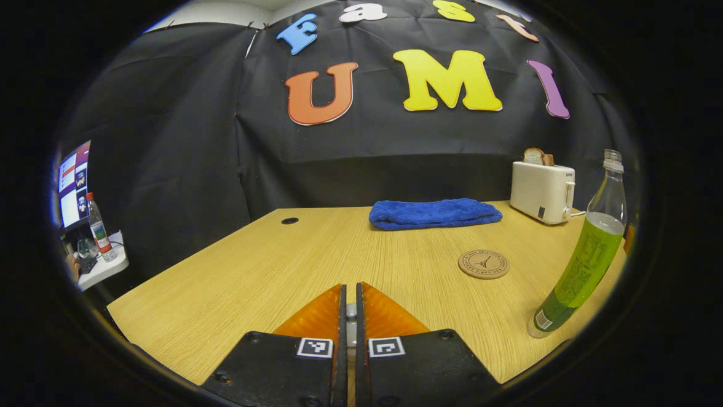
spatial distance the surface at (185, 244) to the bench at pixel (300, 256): 60.6 cm.
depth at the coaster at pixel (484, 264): 24.2 cm.
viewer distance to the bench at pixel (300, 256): 33.6 cm.
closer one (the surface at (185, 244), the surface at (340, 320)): The surface at (340, 320).
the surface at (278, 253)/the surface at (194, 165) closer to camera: The surface at (278, 253).
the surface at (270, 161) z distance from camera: 70.8 cm.
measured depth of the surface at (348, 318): 9.7 cm.
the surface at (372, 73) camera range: 53.3 cm.
